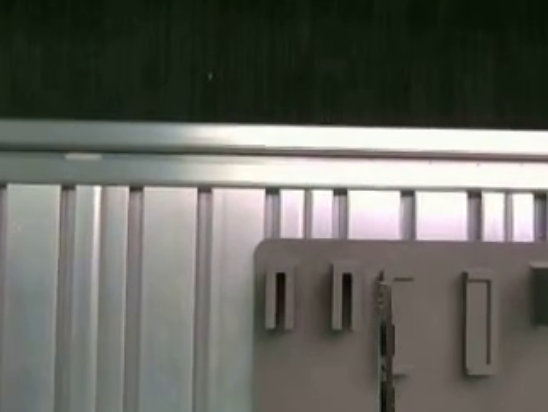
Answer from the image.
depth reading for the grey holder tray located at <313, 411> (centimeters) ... 38
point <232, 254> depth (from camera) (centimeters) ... 40
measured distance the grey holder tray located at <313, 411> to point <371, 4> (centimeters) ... 100
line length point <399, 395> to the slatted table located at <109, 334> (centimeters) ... 17
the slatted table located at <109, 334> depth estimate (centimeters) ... 40
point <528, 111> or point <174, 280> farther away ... point <528, 111>
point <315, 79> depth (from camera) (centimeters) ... 123
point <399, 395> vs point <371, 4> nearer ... point <399, 395>
